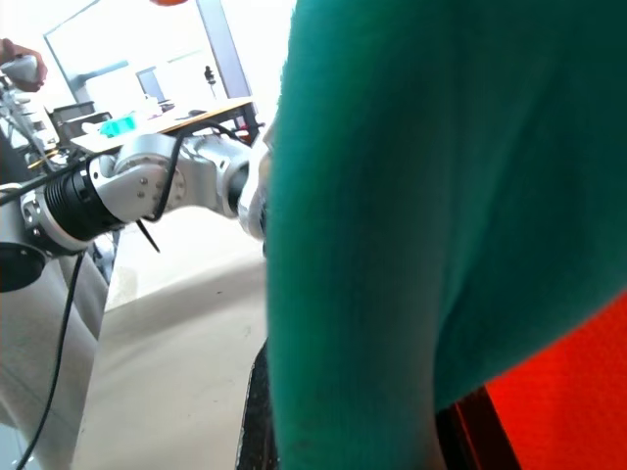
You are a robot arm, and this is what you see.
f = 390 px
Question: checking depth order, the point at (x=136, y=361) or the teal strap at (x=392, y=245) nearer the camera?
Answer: The teal strap at (x=392, y=245), it seems.

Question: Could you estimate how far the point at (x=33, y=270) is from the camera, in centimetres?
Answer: 31.8 centimetres from the camera.

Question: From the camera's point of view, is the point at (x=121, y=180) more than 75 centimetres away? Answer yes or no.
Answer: no

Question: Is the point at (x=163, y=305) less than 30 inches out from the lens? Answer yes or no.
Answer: yes

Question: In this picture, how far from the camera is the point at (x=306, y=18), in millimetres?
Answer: It's about 50 millimetres away.

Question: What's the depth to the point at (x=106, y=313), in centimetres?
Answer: About 40.3 centimetres.

